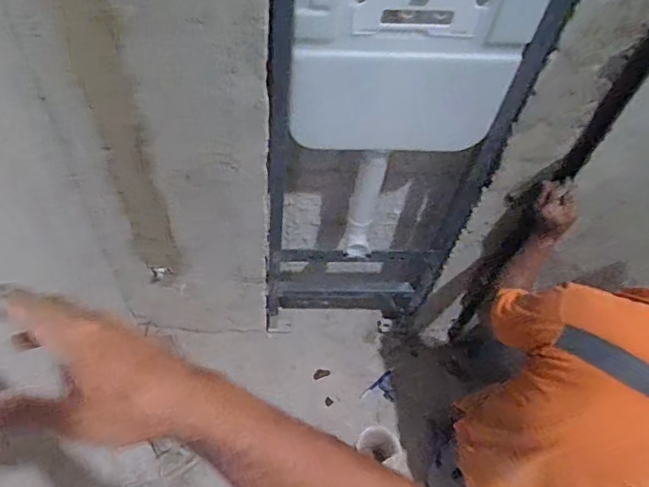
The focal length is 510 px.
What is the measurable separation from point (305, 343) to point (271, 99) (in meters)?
0.889

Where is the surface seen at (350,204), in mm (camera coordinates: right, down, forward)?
(62, -98, 1262)

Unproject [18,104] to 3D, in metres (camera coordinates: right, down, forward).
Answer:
(-0.467, -0.212, 0.728)

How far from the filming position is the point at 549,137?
1015mm

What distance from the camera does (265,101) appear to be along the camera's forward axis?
34.14 inches

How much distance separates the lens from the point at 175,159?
0.947 m

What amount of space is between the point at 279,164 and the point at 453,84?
37.7cm

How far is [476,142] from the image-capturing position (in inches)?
41.85

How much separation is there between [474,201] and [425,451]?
29.59 inches

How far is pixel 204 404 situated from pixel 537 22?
2.529 feet

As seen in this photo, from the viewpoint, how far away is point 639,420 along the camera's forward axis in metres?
0.913

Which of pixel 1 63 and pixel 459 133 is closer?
pixel 1 63

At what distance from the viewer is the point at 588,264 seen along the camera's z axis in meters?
1.339

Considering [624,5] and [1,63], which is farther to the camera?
[624,5]

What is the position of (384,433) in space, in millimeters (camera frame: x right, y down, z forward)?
(134, 429, 1186)

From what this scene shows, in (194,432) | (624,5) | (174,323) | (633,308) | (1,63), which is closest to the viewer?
(194,432)

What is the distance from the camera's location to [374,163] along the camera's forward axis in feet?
3.548

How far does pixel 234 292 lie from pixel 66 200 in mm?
577

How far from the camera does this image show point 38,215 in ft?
2.663

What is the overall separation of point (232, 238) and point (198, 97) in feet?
1.416

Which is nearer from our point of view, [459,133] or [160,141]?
[160,141]

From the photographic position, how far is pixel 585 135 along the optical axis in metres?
1.021

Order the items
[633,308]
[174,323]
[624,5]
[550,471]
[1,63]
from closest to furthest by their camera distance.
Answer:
1. [1,63]
2. [624,5]
3. [633,308]
4. [550,471]
5. [174,323]
